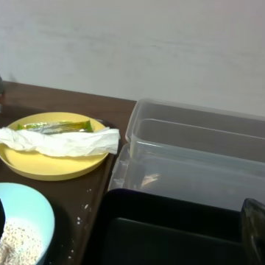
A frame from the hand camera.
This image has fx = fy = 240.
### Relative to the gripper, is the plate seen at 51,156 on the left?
yes

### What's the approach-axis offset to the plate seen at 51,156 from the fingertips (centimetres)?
25.7 cm ahead.

